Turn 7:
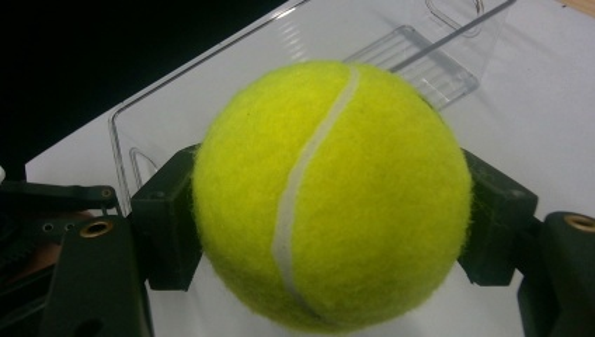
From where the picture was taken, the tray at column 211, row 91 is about 30 cm away.
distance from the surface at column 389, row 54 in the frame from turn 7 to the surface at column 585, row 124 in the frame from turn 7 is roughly 15 cm
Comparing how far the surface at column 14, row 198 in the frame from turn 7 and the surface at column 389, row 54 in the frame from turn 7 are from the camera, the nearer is the surface at column 14, row 198 in the frame from turn 7.
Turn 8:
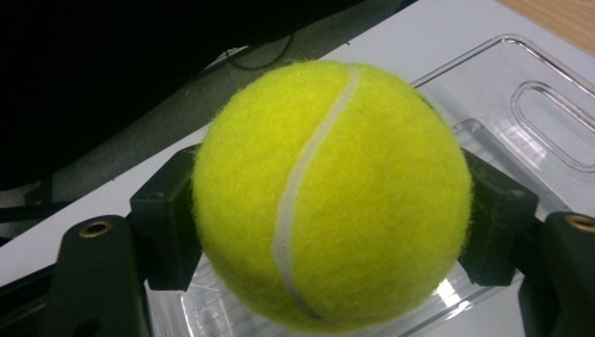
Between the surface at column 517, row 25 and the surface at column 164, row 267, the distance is 32 cm.
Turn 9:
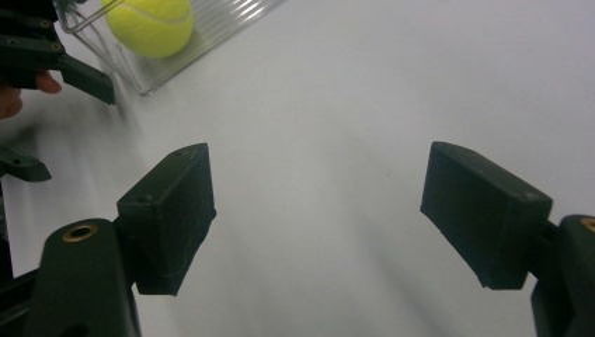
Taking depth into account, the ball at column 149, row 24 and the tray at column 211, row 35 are 6 cm apart.
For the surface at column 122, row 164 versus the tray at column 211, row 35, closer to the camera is the surface at column 122, row 164.
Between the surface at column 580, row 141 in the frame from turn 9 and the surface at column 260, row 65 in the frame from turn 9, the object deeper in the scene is the surface at column 260, row 65 in the frame from turn 9.
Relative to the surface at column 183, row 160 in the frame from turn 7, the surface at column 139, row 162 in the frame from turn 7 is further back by 13 cm.
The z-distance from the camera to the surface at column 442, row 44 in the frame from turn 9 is 21 cm.
